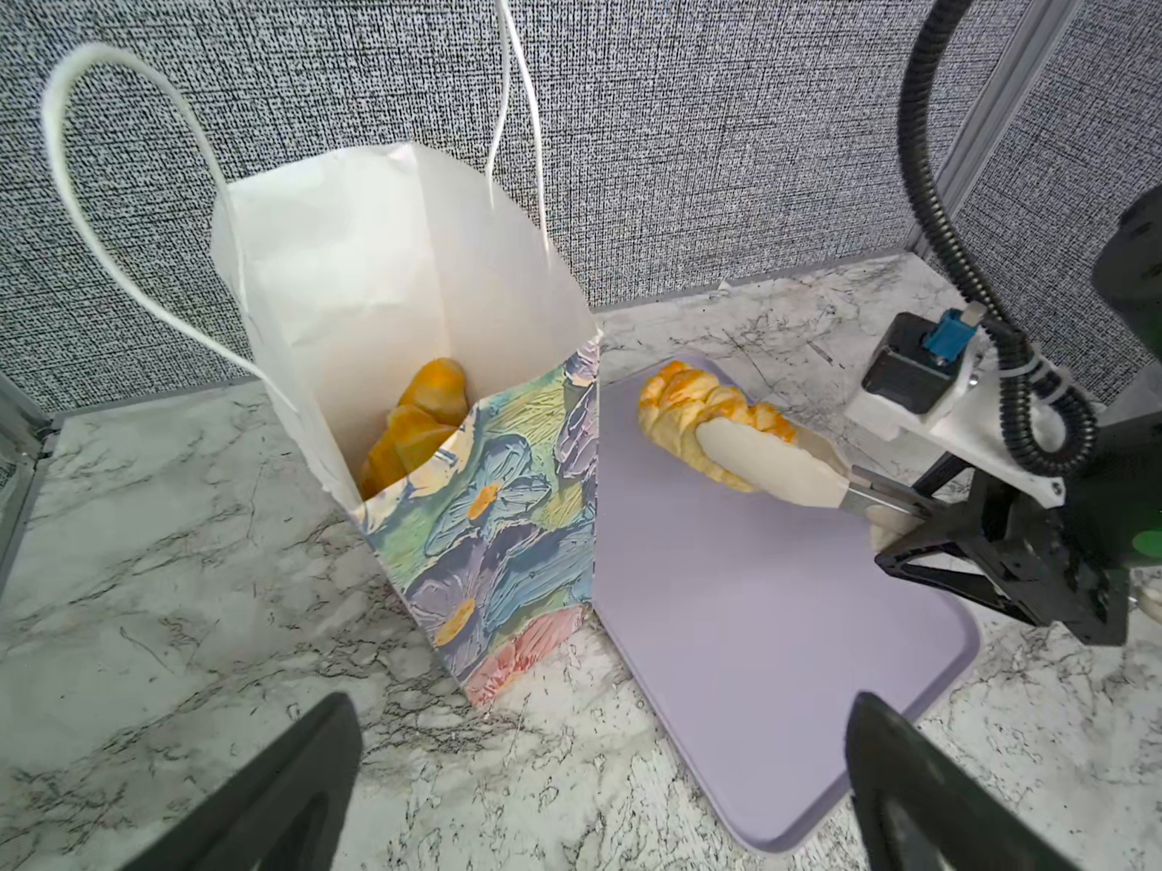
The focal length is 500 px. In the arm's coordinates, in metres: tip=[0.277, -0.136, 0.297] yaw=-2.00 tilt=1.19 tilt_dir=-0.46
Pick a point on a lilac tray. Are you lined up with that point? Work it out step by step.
Lilac tray: at (751, 609)
Spot straight below the gripper: (563, 850)
Error right in the image ~ 0.151 m
Error up in the image ~ 0.146 m
Image right, in the arm's axes = (cos(yaw), sin(yaw)) = (cos(-2.00), sin(-2.00)) = (-0.416, -0.909)
Image up, in the arm's axes = (-sin(yaw), cos(yaw)) = (0.909, -0.416)
Move = error right * image right + error up * image up = 0.151 * (-0.416, -0.909) + 0.146 * (0.909, -0.416) = (0.070, -0.198) m
New position = tip + move = (0.277, -0.136) + (0.070, -0.198) = (0.347, -0.334) m
Distance to move = sqrt(0.070**2 + (-0.198)**2) = 0.210 m
Lined up (within 0.02 m)? 0.210 >= 0.02, so no
